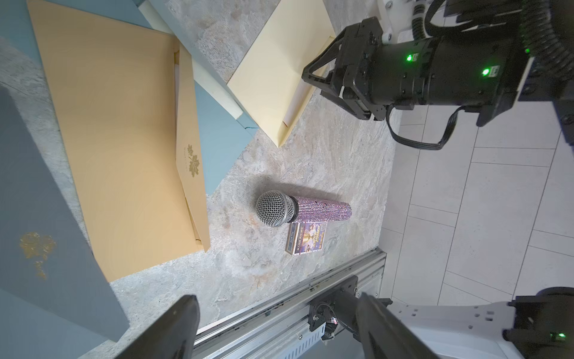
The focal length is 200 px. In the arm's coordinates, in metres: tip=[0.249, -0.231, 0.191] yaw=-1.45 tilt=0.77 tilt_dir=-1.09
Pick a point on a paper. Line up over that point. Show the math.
Paper: pixel (106, 59)
Where the gripper would land: (171, 210)
Gap right in the image ≈ -0.035 m
Gap up in the image ≈ 0.134 m
Image right, in the arm's axes = (cos(yaw), sin(yaw)) = (cos(-1.45), sin(-1.45)) = (0.121, -0.993)
Image up, in the arm's axes = (-sin(yaw), cos(yaw)) = (0.993, 0.121)
Move = gap right × image right + gap up × image up = -0.035 × (0.121, -0.993) + 0.134 × (0.993, 0.121) = (0.129, 0.051) m
Goal = tip + move = (0.249, -0.231) + (0.129, 0.051) = (0.378, -0.180) m
Distance to move = √(0.129² + 0.051²) = 0.139 m
Lined up before the move (within 0.02 m)? 0.139 ≥ 0.02, so no
